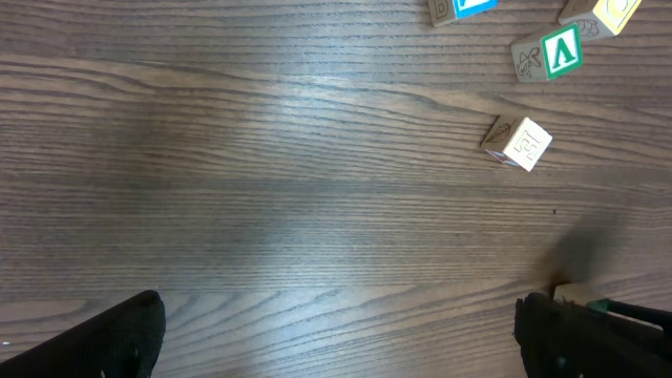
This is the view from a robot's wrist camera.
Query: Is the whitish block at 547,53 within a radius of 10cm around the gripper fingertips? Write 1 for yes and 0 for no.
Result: 0
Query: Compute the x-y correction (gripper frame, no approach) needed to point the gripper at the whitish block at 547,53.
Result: 14.4cm to the right / 5.5cm up
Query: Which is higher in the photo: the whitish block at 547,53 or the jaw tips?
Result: the whitish block at 547,53
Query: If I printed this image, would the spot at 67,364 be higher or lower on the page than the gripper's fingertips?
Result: lower
